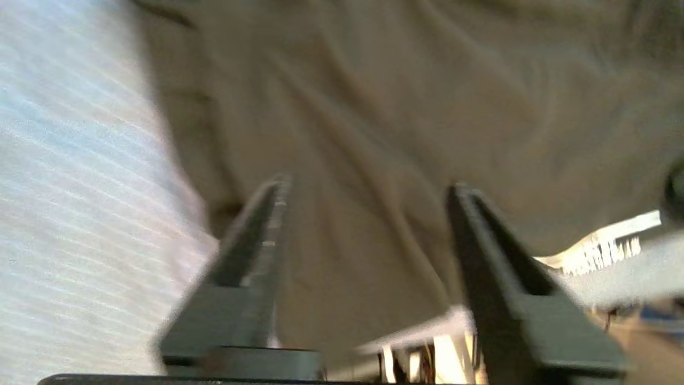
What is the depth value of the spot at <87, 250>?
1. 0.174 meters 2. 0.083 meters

1.

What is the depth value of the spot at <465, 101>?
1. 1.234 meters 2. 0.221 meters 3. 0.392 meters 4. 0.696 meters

2.

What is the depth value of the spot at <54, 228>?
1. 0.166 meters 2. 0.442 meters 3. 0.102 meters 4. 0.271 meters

1.

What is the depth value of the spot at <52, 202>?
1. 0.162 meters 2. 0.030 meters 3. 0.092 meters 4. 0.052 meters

1.

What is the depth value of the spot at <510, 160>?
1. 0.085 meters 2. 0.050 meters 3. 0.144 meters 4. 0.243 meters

4.

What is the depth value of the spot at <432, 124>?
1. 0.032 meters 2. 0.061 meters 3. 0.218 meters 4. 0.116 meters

3.

